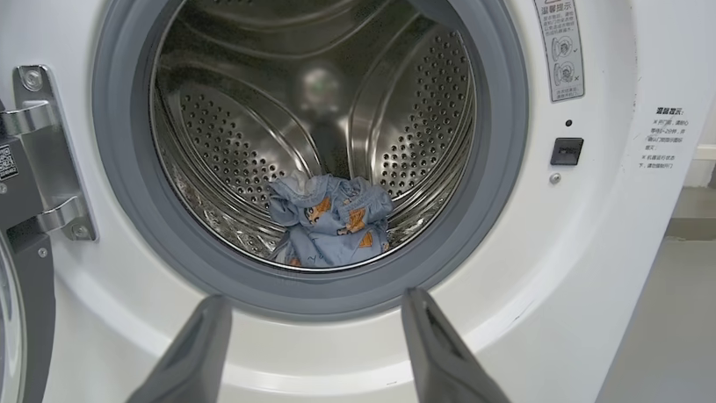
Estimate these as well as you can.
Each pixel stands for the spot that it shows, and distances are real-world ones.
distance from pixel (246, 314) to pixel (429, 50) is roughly 17 in
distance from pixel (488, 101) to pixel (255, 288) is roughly 10 in
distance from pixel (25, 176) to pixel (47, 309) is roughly 4 in
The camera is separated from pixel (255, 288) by 15 in.
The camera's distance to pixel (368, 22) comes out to 23 in.
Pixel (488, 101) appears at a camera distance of 13 in.
